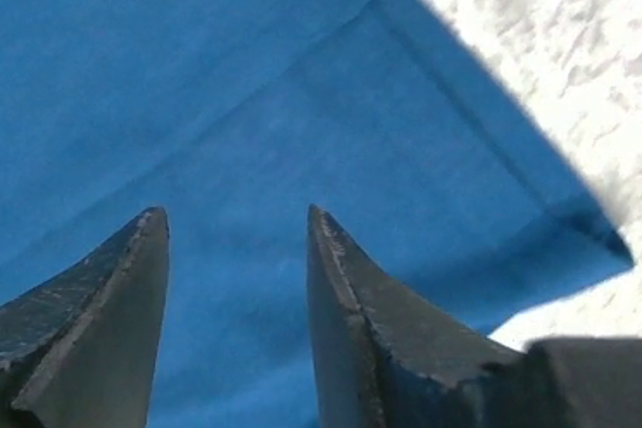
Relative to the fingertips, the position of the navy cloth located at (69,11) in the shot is higher.
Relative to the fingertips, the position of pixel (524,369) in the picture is lower.
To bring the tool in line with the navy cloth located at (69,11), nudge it left.
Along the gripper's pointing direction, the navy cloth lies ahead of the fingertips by 113 millimetres.
